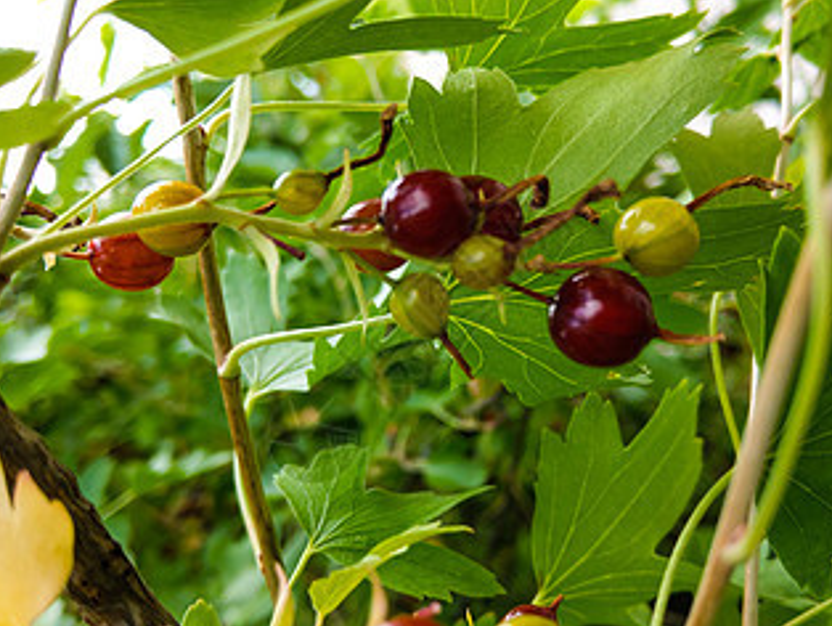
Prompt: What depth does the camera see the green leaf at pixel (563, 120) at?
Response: 155 millimeters

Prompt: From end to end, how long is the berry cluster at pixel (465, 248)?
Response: 65 millimeters

